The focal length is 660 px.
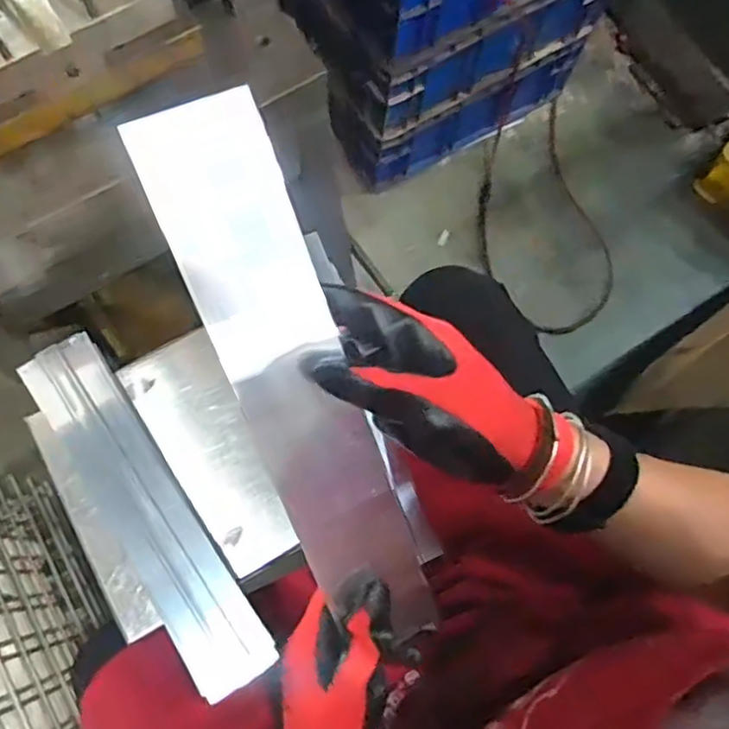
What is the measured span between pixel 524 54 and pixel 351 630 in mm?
1091

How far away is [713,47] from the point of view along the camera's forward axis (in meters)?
1.249

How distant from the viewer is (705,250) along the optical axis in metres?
1.238

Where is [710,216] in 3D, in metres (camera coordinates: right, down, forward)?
(0.648, -0.277, 1.233)

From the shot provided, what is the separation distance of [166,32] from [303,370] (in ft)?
1.088

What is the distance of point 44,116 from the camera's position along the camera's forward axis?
50.6 cm

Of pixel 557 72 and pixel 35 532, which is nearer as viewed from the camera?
pixel 35 532

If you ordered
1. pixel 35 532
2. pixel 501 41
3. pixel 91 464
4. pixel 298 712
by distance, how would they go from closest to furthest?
1. pixel 298 712
2. pixel 91 464
3. pixel 35 532
4. pixel 501 41

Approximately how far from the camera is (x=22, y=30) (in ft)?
1.545

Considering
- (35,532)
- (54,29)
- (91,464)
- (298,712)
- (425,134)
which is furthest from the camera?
(425,134)

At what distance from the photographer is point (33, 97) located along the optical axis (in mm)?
494

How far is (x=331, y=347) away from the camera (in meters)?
0.346

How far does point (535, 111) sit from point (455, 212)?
291 millimetres

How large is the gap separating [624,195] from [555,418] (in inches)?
40.45

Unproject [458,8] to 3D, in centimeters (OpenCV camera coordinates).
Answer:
(13.1, -49.8, 92.1)

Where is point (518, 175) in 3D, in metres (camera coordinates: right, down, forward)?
(0.291, -0.357, 1.244)

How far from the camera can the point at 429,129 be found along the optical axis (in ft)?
3.916

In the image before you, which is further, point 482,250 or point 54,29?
point 482,250

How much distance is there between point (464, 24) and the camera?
0.961 m

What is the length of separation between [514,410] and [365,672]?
16.9cm

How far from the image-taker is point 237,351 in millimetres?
330

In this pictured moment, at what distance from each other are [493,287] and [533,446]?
0.295 m

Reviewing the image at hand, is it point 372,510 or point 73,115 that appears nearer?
point 372,510
